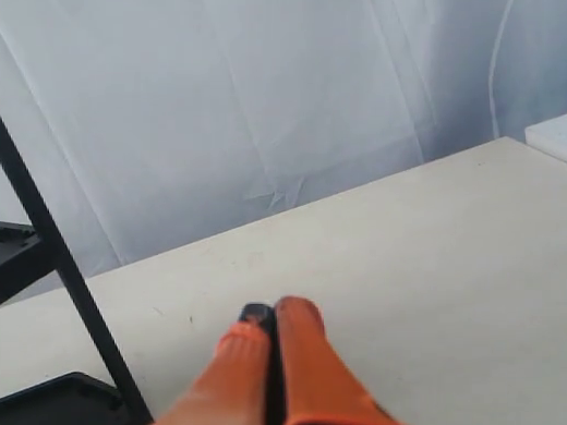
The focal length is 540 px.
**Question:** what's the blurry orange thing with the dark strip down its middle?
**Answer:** It's the gripper, with its fingers closed together.

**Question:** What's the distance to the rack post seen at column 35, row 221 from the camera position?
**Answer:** 35.0 centimeters.

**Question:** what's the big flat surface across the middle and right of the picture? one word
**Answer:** Table

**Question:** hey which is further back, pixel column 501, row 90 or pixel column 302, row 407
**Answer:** Pixel column 501, row 90.

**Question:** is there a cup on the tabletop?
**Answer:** No, there's no cup in view.

